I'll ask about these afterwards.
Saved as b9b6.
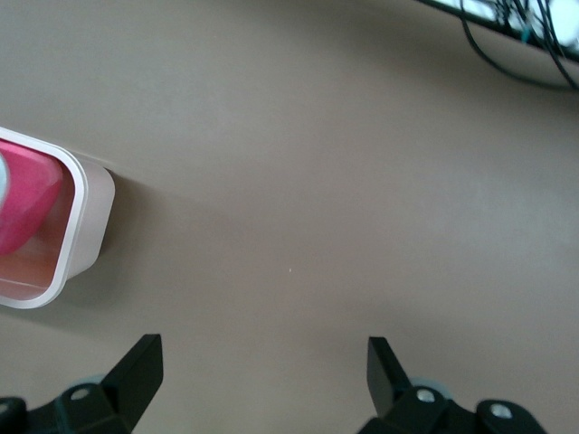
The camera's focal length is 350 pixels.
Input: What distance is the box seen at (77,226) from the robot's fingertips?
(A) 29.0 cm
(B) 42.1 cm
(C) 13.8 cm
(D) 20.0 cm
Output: B
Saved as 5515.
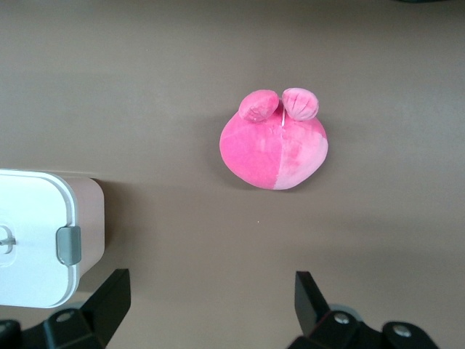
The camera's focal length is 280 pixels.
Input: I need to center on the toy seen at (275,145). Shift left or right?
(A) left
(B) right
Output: B
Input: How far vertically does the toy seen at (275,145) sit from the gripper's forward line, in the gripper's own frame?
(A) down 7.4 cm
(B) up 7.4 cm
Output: B
